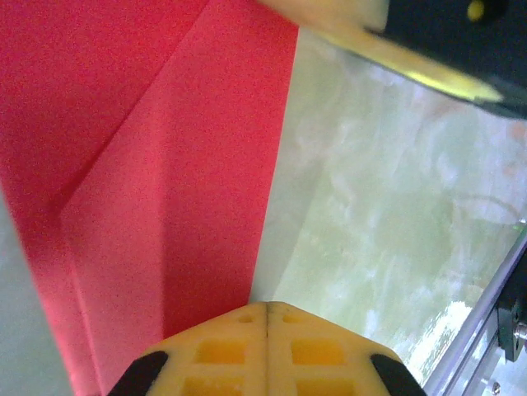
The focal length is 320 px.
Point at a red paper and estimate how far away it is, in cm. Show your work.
Position in the image: (136, 186)
Opposite edges: (6, 198), (267, 198)
Span in the image = 267 − 6 = 261 px
Real span ≈ 5.8 cm
Depth = focal length × real span ÷ span in the image = 320 × 5.8 ÷ 261 = 7.1 cm
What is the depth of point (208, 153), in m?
0.078
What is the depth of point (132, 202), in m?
0.069
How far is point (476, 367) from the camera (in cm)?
24.0
